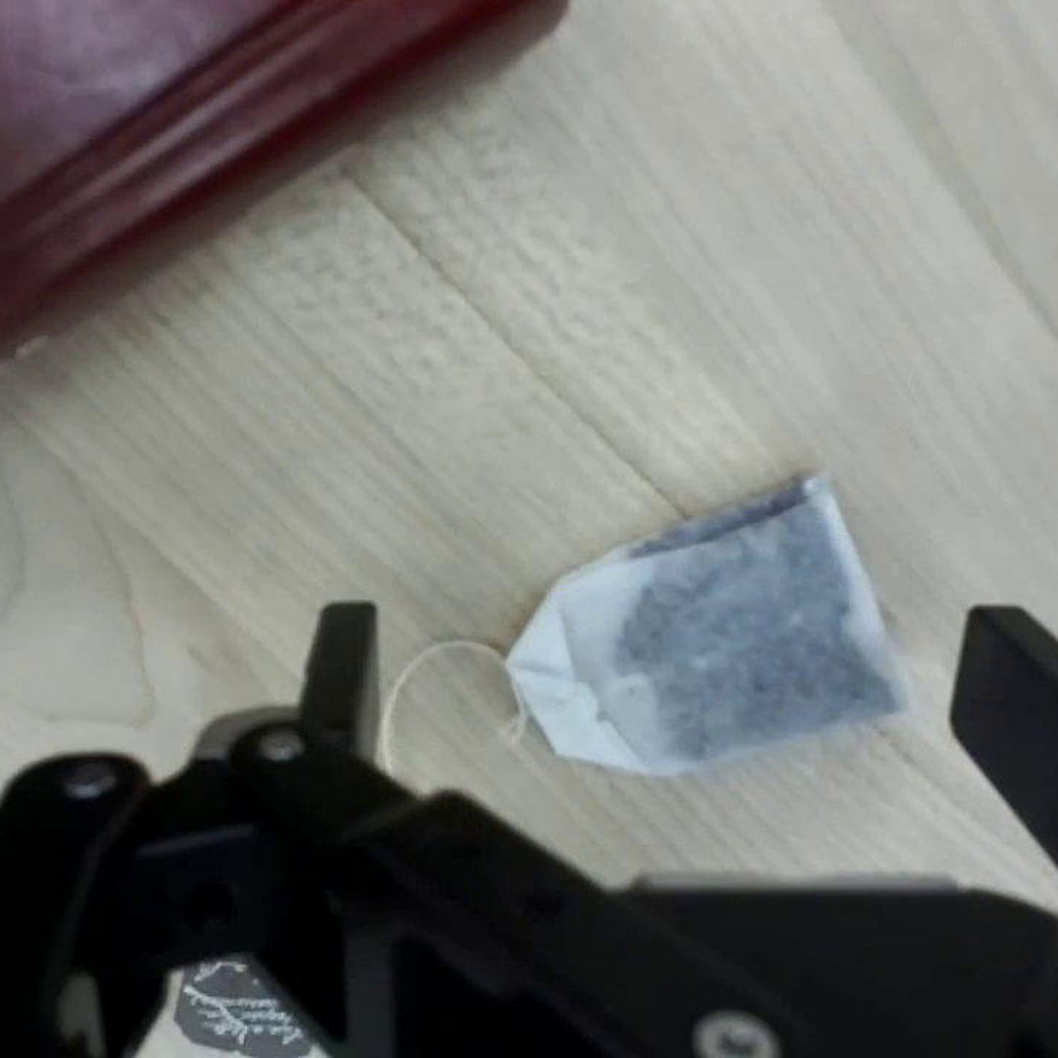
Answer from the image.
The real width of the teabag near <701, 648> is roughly 59 mm.
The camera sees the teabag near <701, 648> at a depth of 177 mm.
